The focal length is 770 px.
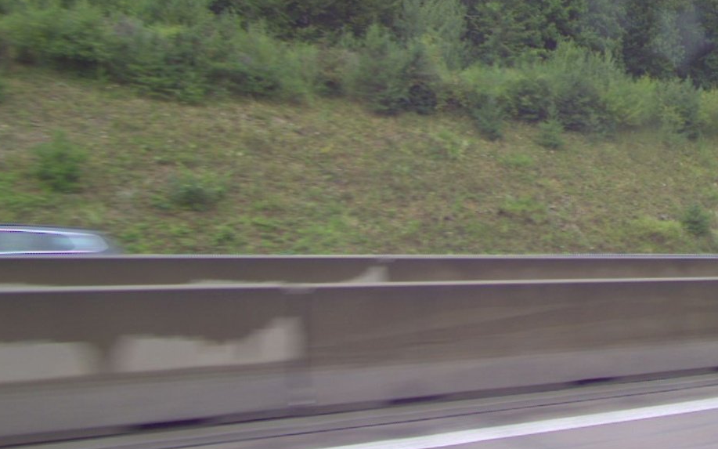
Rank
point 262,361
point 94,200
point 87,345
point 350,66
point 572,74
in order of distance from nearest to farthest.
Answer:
1. point 87,345
2. point 262,361
3. point 94,200
4. point 350,66
5. point 572,74

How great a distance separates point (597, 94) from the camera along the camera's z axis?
46.9 metres

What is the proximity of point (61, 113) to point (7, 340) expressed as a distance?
2906 centimetres

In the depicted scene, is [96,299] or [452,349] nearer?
[96,299]

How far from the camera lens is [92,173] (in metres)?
30.0

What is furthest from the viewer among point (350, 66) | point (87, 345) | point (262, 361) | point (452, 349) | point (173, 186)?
point (350, 66)

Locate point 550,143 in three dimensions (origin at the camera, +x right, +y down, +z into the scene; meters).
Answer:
(10.96, -4.51, 43.20)

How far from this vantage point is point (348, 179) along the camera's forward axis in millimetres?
34334

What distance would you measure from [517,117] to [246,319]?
40.2 m

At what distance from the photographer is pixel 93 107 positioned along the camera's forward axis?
33844mm

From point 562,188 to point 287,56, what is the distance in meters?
15.3

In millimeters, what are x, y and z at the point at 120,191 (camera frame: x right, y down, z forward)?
(-8441, -1140, 29768)

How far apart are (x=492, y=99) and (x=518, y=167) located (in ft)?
15.6

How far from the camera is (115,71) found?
36.8 metres

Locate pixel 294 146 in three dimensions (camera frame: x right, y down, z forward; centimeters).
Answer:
(-278, -334, 3527)

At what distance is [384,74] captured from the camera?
40338mm

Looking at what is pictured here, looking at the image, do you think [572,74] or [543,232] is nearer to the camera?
[543,232]

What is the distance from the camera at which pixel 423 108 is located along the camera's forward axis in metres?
42.4

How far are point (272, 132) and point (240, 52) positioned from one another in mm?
6202

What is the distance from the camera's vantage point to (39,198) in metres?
28.4

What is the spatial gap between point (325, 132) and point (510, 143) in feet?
34.9

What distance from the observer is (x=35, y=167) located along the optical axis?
29129mm

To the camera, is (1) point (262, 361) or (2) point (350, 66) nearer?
(1) point (262, 361)
